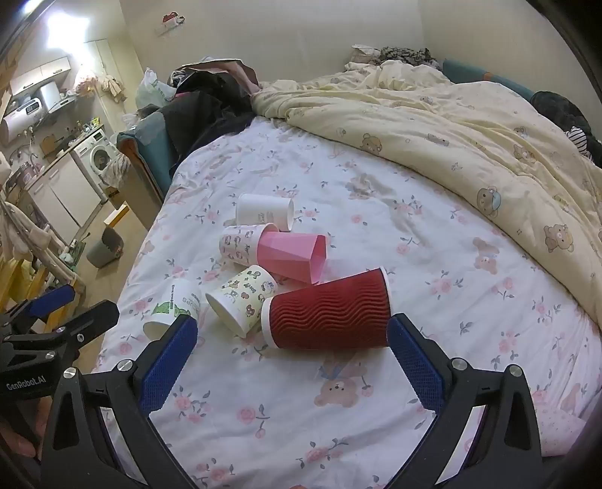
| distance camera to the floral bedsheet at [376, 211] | 37.9 centimeters |
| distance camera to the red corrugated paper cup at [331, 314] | 20.5 centimeters |
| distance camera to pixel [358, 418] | 17.9 centimeters |
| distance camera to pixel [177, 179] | 56.4 centimeters |
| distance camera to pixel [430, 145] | 36.9 centimeters |
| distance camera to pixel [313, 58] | 113.8 centimeters |
